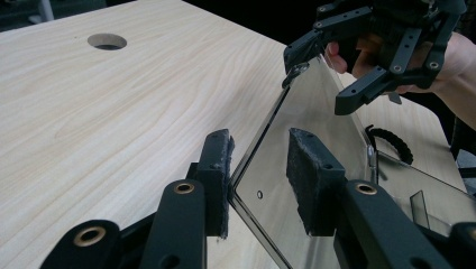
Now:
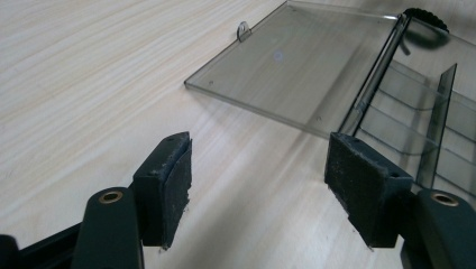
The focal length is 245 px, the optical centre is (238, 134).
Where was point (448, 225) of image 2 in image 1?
on the gripper
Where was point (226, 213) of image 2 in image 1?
out of view
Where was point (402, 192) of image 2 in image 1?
on the gripper
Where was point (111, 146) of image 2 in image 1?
out of view
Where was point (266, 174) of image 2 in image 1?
out of view
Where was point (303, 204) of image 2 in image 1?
out of view
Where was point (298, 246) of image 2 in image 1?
out of view
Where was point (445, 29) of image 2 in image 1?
[405, 147]
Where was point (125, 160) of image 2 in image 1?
out of view
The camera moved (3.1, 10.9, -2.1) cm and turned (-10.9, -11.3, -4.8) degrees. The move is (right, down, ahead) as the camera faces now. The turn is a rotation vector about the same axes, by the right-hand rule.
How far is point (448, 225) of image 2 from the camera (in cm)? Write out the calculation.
In image 1: it moves with the camera, so can't triangulate
Depth by eye: about 5.5 cm
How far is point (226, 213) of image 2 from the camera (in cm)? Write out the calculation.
In image 1: out of view, so can't triangulate
Depth by eye: about 15.2 cm
